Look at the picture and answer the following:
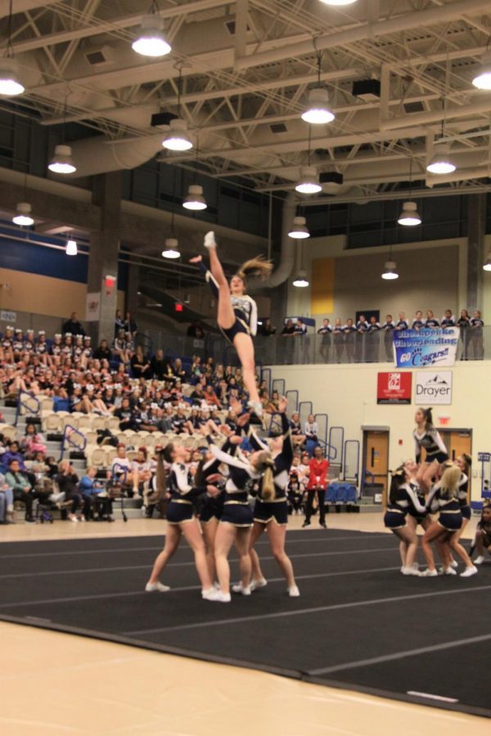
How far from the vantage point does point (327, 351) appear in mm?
36625

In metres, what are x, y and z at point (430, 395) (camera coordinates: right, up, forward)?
(6.28, -0.93, 33.62)

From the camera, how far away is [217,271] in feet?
28.5

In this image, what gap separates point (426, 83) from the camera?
24.0 metres

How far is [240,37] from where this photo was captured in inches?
803

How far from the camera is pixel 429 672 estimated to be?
7.51 m

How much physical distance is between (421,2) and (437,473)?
35.6 ft

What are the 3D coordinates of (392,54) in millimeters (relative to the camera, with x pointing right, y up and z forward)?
(3566, 7619, 23969)

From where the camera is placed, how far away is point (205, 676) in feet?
23.4

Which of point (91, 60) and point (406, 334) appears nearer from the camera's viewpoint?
point (91, 60)

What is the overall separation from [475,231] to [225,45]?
58.3ft

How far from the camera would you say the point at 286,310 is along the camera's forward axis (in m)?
41.4

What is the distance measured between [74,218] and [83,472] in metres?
12.0

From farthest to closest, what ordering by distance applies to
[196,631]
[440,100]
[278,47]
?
[440,100] > [278,47] > [196,631]

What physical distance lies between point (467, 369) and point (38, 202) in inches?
602

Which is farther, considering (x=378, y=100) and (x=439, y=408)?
(x=439, y=408)

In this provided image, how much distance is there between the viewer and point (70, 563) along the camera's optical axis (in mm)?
13961

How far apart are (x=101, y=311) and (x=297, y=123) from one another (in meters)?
9.71

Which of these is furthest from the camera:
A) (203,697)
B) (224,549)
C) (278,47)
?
(278,47)

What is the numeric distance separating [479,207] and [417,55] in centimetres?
1550

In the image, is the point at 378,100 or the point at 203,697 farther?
the point at 378,100

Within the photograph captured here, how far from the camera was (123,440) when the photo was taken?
86.9 feet

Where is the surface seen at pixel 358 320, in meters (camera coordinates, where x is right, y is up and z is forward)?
(4.45, 1.85, 38.75)
